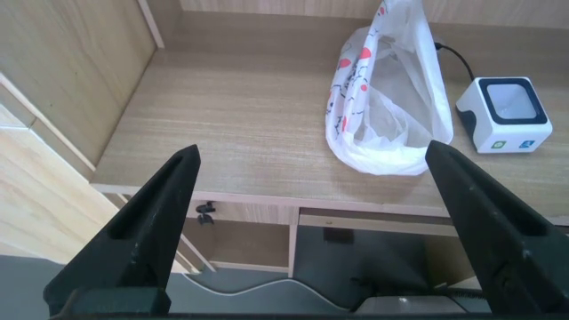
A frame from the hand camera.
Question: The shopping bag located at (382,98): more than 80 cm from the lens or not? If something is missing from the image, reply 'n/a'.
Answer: nope

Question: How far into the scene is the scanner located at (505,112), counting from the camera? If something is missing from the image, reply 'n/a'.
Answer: 44.6 cm

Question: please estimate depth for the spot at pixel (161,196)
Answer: 9.5 cm

